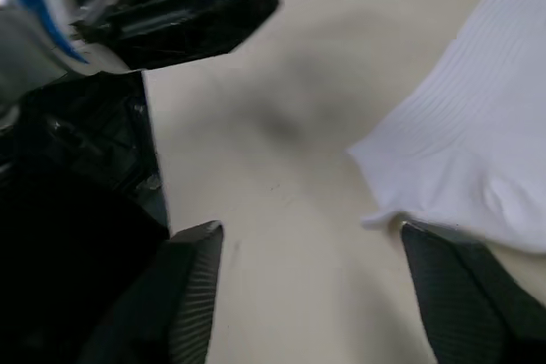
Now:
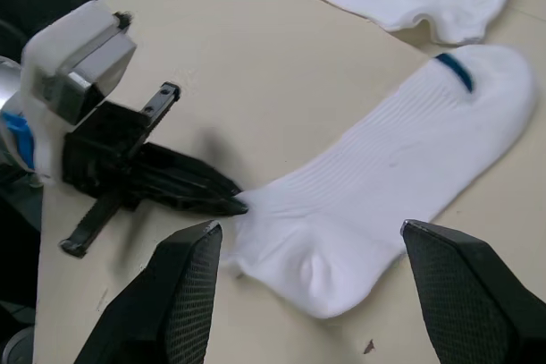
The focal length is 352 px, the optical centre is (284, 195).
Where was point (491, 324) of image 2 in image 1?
on the gripper
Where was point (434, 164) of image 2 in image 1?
out of view
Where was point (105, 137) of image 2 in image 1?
moved
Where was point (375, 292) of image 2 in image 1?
out of view
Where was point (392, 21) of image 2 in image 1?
out of view
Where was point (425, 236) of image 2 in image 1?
on the gripper
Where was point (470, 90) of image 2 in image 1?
out of view
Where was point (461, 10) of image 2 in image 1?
out of view
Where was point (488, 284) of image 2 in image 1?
on the gripper
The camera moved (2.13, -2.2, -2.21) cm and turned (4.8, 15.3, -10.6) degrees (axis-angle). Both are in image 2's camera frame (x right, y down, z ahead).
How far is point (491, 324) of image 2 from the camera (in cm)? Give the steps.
In image 1: it moves with the camera, so can't triangulate
Depth by eye ~ 6.3 cm
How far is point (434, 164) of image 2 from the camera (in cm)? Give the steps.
In image 1: out of view, so can't triangulate
Depth by eye ~ 19.4 cm
